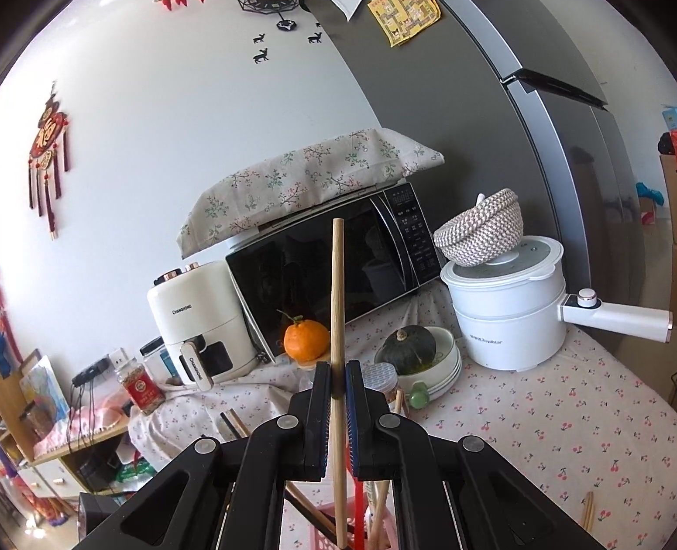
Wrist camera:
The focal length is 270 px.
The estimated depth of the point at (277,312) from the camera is 0.545 metres.
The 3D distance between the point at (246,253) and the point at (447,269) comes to 0.390 metres.
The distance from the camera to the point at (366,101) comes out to 0.872 metres.
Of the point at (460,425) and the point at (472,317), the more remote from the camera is the point at (472,317).
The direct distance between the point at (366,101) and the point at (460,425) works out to 1.049 metres.
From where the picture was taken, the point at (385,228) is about 0.586 metres away.
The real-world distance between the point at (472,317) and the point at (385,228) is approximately 0.279 metres.
